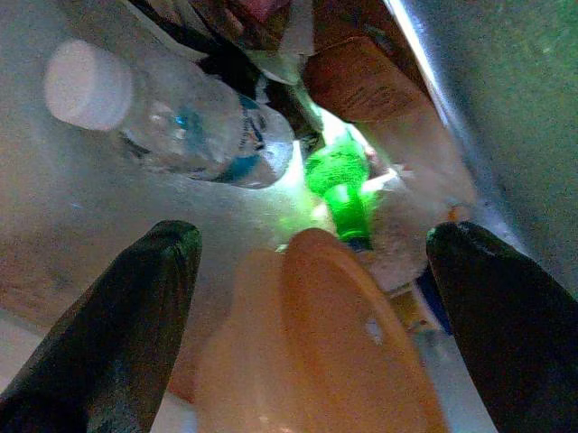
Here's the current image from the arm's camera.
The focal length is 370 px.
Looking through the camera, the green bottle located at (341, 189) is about 378 millimeters away.
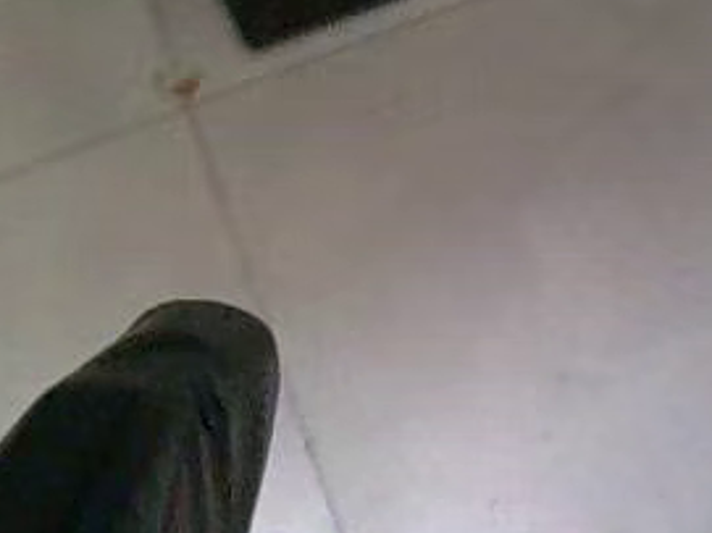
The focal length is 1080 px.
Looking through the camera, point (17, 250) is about 696 millimeters away.
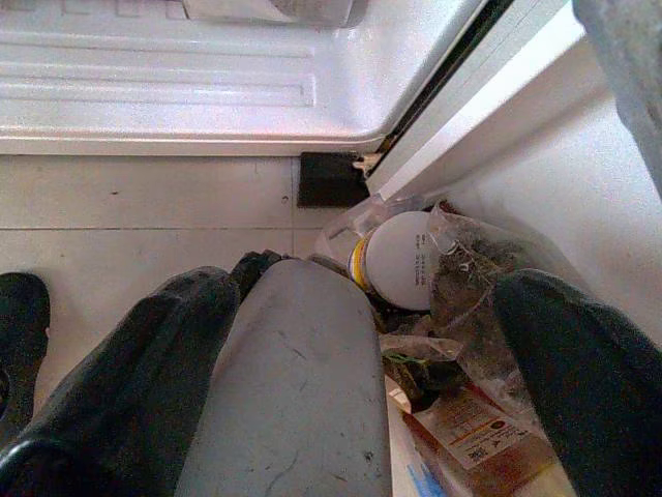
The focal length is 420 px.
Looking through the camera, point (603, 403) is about 68 millimeters away.
